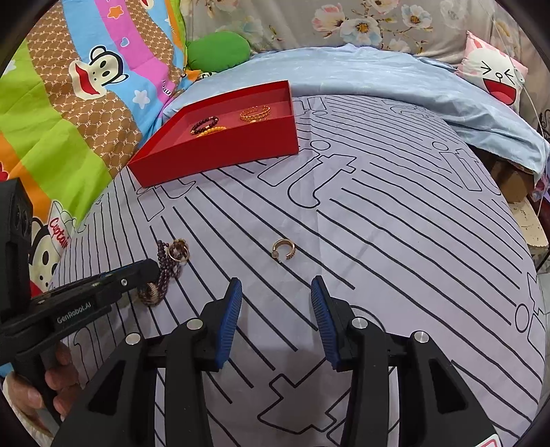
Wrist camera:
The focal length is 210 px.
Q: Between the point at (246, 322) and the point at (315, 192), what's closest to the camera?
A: The point at (246, 322)
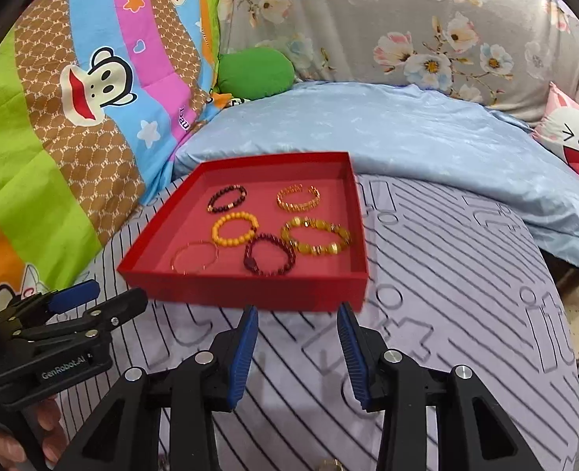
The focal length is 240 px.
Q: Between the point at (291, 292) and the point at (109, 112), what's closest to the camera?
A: The point at (291, 292)
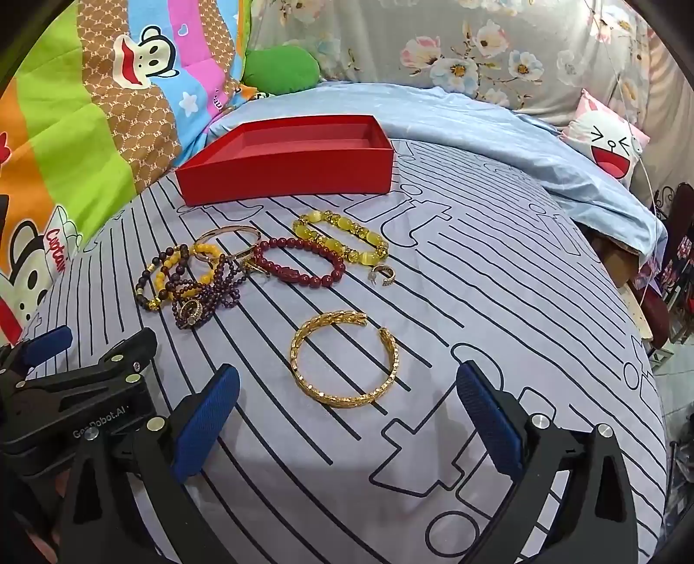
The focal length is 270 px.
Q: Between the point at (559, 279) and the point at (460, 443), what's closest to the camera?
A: The point at (460, 443)
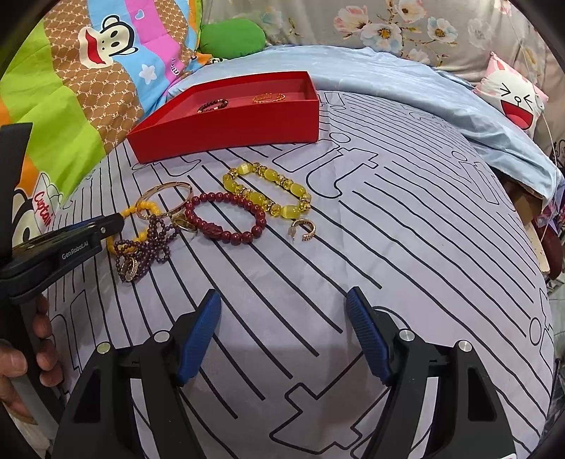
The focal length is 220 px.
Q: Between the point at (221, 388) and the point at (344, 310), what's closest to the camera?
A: The point at (221, 388)
